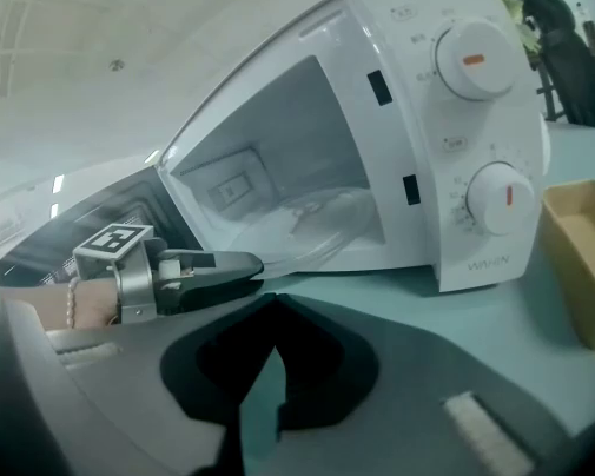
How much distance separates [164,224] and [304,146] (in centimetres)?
33.8

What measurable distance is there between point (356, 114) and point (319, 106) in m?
0.279

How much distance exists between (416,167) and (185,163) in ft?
0.954

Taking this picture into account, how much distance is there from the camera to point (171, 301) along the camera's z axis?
140 mm

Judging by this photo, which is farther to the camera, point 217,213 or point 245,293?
point 217,213

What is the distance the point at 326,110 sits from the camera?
0.316 metres

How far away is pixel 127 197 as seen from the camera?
195 mm

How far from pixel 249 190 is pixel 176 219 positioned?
0.209 m

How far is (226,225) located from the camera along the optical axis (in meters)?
0.347

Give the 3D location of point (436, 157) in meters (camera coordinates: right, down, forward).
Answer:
(0.079, -0.041, 0.081)

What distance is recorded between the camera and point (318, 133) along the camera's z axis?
35.5 centimetres

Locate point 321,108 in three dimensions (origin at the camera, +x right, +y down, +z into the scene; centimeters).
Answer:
(5.7, -26.9, 31.8)

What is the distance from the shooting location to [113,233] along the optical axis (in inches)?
5.04

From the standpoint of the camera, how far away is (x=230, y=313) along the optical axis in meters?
0.080

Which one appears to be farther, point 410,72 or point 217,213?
point 217,213

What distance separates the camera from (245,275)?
0.586 ft

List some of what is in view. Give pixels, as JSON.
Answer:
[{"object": "round clear glass turntable plate", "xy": [329, 224]}]

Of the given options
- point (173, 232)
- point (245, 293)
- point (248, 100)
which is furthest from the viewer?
point (173, 232)
